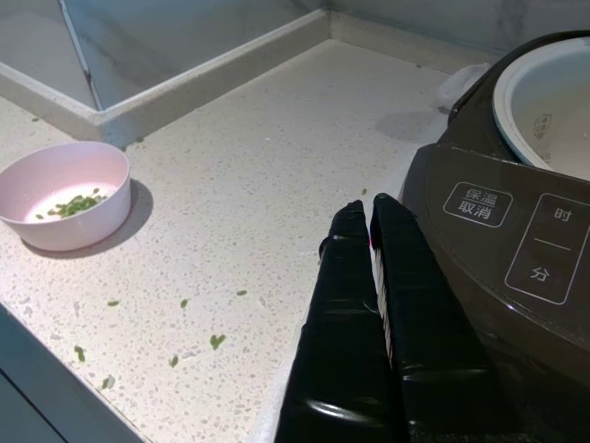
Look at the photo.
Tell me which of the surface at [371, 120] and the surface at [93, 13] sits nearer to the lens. The surface at [93, 13] is the nearer one.
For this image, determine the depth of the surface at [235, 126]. It's about 58.8 centimetres away.
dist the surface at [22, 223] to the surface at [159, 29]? Close to 26.4 centimetres.
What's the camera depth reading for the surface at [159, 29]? About 55.5 centimetres from the camera.
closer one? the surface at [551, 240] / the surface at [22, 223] Going with the surface at [551, 240].
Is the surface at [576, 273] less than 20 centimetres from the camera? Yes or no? Yes.
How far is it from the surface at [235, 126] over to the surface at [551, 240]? approx 47.6 centimetres
